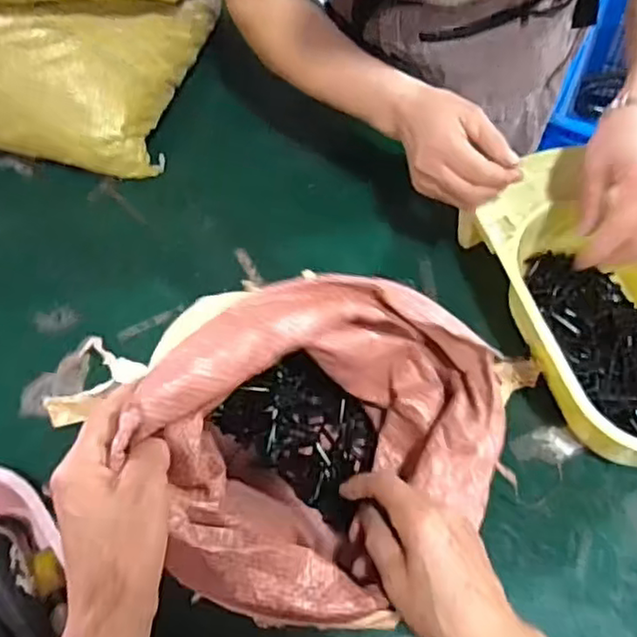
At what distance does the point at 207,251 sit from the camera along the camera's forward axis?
0.715m

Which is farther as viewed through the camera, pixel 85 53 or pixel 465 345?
pixel 85 53

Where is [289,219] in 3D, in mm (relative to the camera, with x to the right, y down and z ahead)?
(-32, -112, 735)

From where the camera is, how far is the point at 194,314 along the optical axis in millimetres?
440

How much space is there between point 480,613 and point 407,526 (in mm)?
61

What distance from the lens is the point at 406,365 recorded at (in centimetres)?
51.9

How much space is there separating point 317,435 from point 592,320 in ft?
0.900

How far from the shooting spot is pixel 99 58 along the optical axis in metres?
0.685

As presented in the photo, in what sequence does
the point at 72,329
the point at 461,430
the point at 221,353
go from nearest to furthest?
1. the point at 221,353
2. the point at 461,430
3. the point at 72,329

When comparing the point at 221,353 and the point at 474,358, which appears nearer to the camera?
the point at 221,353

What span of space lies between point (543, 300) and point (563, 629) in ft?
0.905

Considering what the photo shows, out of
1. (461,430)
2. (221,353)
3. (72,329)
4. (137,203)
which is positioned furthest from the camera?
(137,203)

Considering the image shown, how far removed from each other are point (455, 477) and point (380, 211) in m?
0.344

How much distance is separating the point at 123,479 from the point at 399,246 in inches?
16.59

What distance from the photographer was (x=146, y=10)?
0.742 m

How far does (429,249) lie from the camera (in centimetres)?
68.6

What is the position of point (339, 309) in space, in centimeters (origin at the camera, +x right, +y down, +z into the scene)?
(1.4, -0.7, 45.6)

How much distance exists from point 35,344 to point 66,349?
0.101ft

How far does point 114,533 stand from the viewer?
1.122ft

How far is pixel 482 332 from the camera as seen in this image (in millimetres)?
634

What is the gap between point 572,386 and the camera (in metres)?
0.510

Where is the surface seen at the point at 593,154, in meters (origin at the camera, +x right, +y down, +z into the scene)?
(0.224, -0.133, 0.518)
